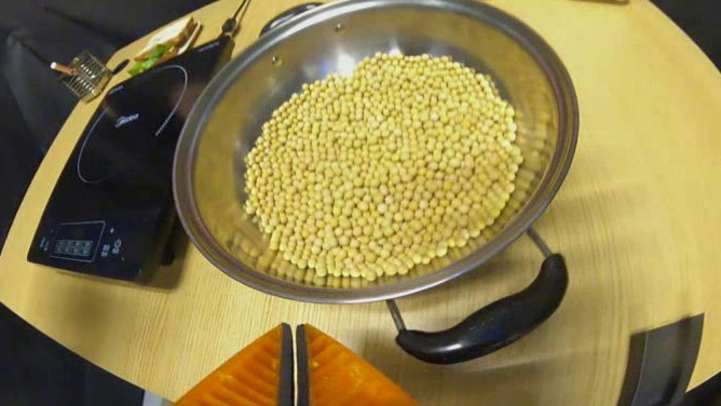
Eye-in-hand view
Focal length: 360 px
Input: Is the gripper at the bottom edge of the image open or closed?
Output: Closed
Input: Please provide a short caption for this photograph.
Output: Pan of soybeans beside a cooktop
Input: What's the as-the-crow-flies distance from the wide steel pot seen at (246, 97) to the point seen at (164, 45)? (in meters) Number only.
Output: 0.314
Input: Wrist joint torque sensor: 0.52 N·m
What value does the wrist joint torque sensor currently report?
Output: 0.52 N·m
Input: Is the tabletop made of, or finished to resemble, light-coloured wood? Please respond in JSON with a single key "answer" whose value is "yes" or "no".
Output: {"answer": "yes"}
